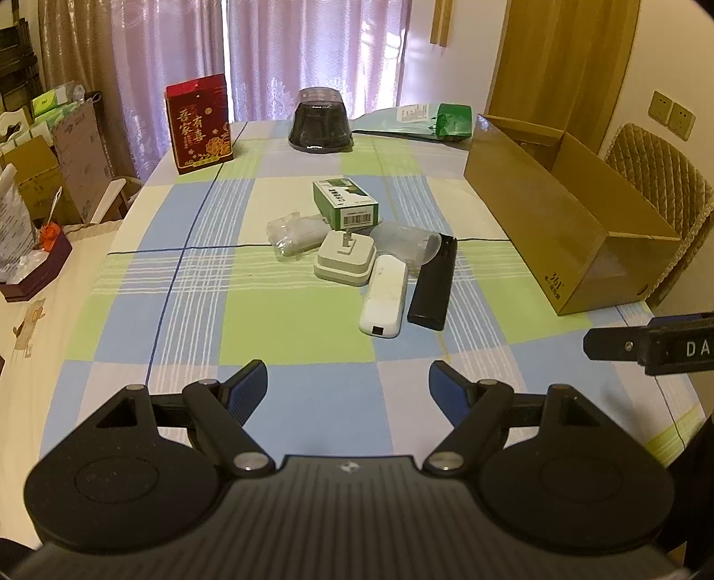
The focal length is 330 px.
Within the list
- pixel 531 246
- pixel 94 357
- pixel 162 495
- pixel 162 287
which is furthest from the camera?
pixel 531 246

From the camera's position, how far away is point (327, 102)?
556 mm

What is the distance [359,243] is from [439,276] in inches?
3.88

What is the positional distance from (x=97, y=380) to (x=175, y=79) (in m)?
1.50

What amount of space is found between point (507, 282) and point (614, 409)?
210 mm

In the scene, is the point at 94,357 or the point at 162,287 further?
the point at 162,287

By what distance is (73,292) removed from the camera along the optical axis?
0.64 meters

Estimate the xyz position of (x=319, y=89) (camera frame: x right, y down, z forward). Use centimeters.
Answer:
(-6.5, -41.4, 61.7)

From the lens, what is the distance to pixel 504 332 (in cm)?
33.1

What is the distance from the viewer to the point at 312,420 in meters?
0.26

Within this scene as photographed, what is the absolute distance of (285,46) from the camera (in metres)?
1.20

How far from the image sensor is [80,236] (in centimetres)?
78.8

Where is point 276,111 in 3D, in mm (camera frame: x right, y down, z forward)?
(-353, -827, 1410)

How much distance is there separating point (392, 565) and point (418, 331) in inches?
11.71

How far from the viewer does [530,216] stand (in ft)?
1.27

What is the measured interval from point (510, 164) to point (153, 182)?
22.84 inches

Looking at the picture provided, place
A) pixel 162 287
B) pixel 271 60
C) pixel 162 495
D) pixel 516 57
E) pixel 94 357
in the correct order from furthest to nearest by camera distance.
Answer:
pixel 271 60 > pixel 516 57 > pixel 162 287 > pixel 94 357 > pixel 162 495

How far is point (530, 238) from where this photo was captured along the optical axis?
39.6 centimetres

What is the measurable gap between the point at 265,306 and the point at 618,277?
1.378 ft

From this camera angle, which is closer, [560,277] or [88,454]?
[88,454]

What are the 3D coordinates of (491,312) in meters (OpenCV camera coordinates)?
(0.158, 0.031, 0.349)

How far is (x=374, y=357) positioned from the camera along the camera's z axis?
0.30 meters

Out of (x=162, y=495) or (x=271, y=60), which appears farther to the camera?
(x=271, y=60)
